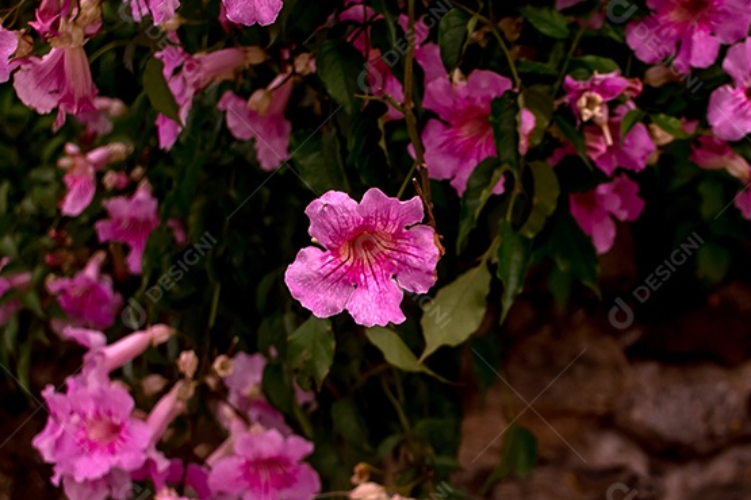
- Width of the pink flower at (363, 257) please.
- About 6.4 cm, judging by the image.
